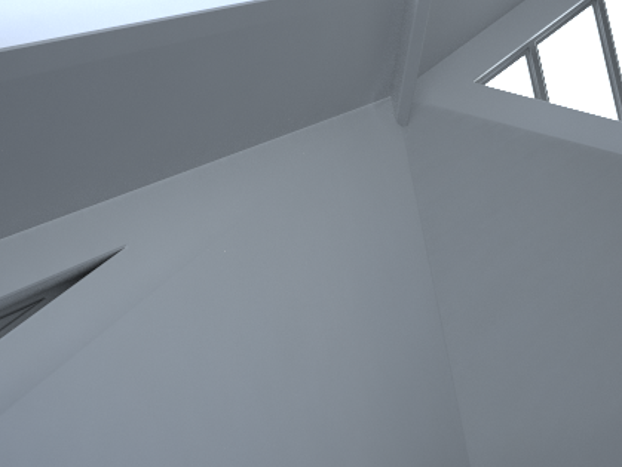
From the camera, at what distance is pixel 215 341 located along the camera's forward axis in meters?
13.4

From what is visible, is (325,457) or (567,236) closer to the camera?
(325,457)

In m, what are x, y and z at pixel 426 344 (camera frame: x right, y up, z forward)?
(1.51, -1.45, 17.06)

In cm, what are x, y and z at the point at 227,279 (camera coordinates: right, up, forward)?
(-86, -48, 1385)

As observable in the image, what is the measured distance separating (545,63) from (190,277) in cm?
827

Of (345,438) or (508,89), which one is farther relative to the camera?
(508,89)

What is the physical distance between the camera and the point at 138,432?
39.8 ft

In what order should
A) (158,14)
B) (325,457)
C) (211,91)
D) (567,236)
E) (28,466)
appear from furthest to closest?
1. (567,236)
2. (325,457)
3. (211,91)
4. (158,14)
5. (28,466)

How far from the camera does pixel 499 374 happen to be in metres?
17.6

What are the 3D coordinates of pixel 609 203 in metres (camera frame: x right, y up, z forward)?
(4.25, 0.42, 18.50)

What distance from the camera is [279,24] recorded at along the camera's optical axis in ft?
46.4

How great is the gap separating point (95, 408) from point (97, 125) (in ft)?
8.37

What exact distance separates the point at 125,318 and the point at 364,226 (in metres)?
4.82

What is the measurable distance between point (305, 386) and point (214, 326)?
5.19 feet

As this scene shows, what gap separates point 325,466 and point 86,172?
14.3ft

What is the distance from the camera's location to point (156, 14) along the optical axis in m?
12.2

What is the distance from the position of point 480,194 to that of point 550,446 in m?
3.57

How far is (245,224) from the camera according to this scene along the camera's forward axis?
47.1ft

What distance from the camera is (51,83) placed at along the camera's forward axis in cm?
1120

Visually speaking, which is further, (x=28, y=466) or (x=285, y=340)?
(x=285, y=340)

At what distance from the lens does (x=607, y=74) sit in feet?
64.3

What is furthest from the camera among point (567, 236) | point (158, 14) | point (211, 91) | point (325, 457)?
point (567, 236)

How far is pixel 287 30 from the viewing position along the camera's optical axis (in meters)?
14.4
